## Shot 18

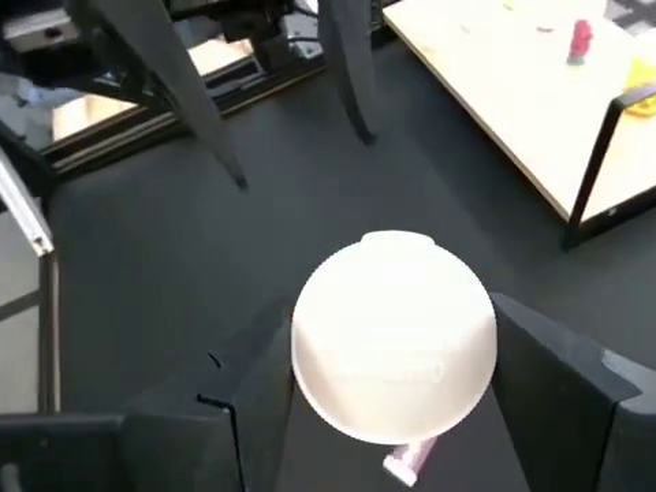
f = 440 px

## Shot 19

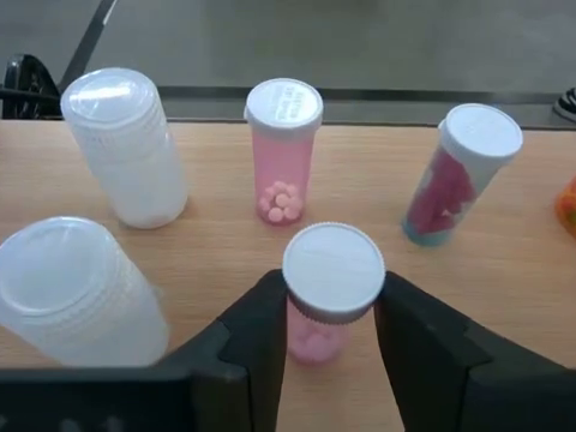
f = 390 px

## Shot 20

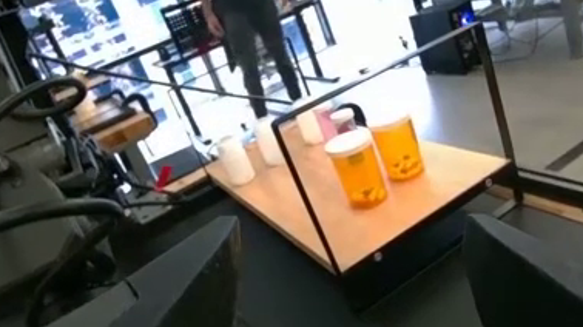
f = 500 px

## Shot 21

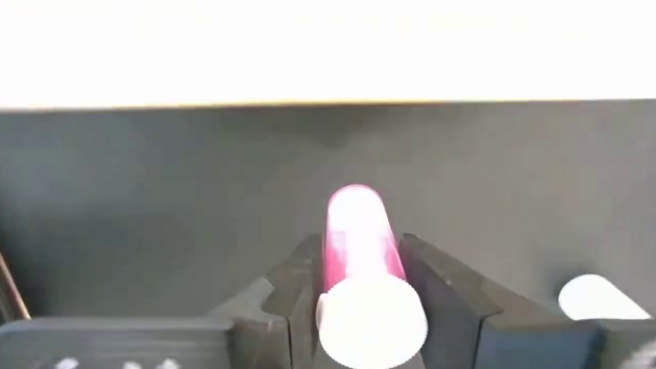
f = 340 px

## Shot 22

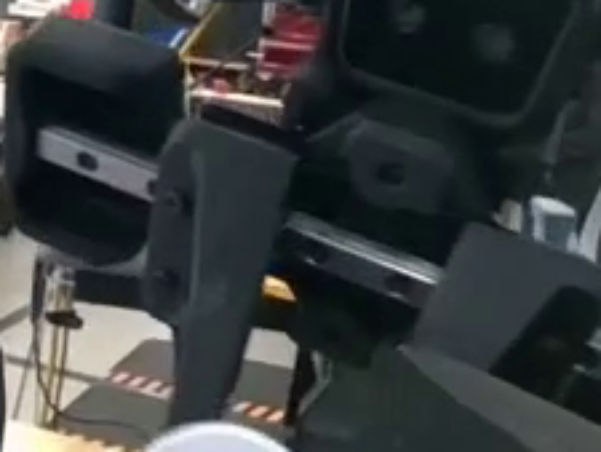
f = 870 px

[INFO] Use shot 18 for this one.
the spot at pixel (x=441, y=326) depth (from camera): 87 mm
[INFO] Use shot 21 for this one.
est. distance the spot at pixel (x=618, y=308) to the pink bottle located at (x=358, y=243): 215 mm
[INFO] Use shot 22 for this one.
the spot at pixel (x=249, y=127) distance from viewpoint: 185 mm
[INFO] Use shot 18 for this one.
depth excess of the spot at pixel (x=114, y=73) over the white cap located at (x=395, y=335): 86 mm
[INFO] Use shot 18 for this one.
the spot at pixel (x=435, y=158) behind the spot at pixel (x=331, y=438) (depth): 126 mm
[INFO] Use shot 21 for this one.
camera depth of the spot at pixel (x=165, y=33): 134 mm
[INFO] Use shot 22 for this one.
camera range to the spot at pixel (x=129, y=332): 3306 mm
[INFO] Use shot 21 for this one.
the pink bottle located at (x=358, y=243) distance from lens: 97 mm
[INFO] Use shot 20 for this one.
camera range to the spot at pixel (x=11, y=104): 357 mm
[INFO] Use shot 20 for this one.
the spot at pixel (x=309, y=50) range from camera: 3969 mm
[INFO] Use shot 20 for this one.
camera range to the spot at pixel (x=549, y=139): 2349 mm
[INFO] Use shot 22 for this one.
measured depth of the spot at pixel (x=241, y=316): 167 mm
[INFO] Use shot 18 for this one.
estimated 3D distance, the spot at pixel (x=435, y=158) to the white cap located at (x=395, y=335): 438 mm
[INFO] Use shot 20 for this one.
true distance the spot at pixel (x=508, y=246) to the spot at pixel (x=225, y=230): 51 mm
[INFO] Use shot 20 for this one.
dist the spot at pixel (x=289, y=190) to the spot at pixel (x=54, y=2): 3858 mm
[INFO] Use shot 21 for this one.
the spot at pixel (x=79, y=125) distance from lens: 196 mm
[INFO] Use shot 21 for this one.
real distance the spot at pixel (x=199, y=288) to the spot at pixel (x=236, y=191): 81 mm
